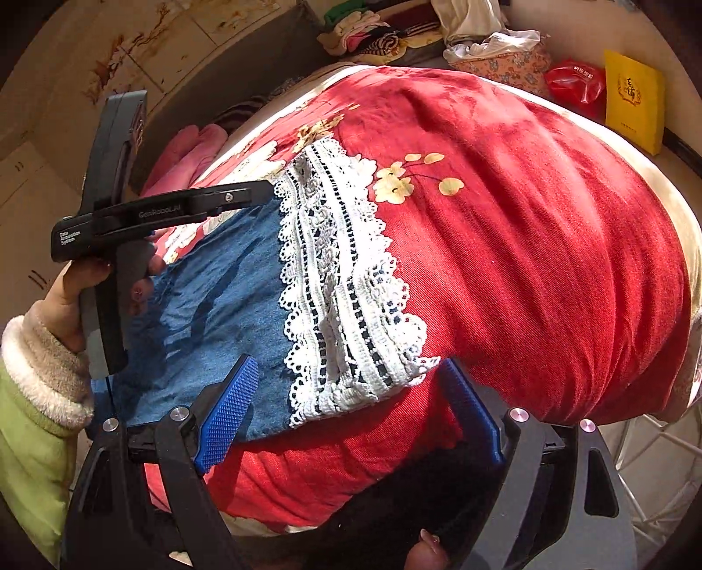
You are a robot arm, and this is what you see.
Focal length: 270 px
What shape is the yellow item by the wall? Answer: Flat and rectangular
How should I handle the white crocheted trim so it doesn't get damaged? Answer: Gently, without snagging the holes
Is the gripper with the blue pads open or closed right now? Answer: It's open, with its two blue pads well apart.
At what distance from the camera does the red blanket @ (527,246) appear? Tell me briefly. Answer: Estimated at 109 mm.
